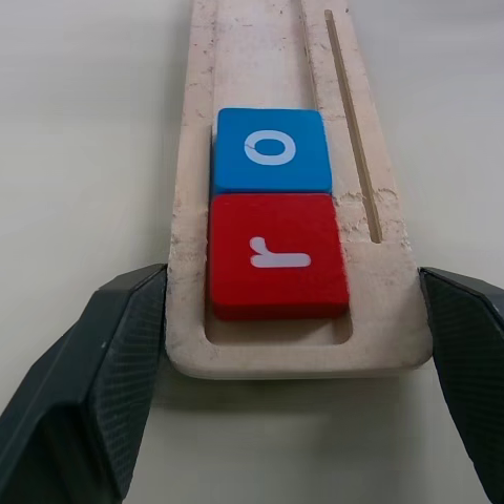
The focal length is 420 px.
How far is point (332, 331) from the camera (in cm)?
9.1
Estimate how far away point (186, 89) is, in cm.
13.3
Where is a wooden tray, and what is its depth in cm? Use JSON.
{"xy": [275, 53], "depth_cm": 14.8}
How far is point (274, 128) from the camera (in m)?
0.115
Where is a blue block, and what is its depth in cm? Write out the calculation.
Pixel: (270, 149)
Endpoints: (215, 151), (327, 151)
Size in pixels = 327 - 215 = 112 px
Real size: about 3.0 cm
Distance = focal length * real size / size in pixels = 420 * 3.0 / 112 = 11.2 cm
